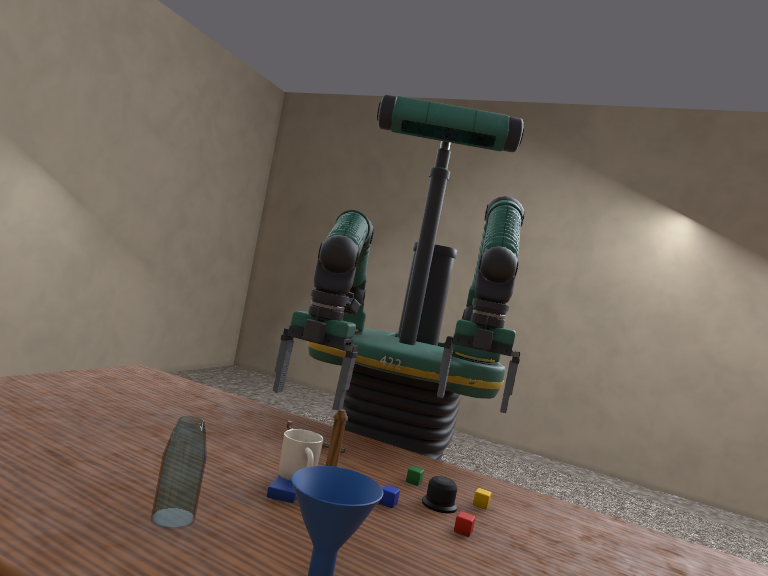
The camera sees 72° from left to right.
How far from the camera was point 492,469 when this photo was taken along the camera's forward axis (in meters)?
3.928

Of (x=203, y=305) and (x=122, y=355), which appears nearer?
(x=122, y=355)

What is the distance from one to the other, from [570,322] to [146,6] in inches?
166.64

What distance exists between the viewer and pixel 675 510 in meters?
3.794

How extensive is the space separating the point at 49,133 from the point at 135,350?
1.871 metres

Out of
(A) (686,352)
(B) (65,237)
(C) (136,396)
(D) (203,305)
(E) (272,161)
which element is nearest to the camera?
(C) (136,396)

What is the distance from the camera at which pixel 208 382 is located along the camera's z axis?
16.001ft

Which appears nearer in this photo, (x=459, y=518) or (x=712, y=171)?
(x=459, y=518)

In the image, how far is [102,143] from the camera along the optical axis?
3940 mm

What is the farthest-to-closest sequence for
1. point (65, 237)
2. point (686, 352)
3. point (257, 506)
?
1. point (686, 352)
2. point (65, 237)
3. point (257, 506)

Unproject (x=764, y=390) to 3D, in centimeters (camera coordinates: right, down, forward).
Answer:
(285.0, 76.8, 396.7)

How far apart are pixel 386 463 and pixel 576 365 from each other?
363.2 cm

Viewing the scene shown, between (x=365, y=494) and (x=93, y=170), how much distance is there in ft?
13.086

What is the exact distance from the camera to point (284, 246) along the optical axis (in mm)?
5677

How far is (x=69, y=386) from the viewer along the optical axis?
1.365 metres

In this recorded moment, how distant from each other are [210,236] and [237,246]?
42.5 centimetres

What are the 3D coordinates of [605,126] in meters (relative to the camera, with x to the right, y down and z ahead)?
(1.887, -1.376, 4.512)

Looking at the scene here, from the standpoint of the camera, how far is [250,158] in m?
5.480

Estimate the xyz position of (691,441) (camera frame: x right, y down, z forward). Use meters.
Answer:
(2.396, 1.196, 4.127)

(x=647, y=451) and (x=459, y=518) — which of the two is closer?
(x=459, y=518)

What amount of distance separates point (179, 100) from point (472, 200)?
271.3 cm

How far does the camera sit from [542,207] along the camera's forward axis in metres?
4.671

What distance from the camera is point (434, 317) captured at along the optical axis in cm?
164.7
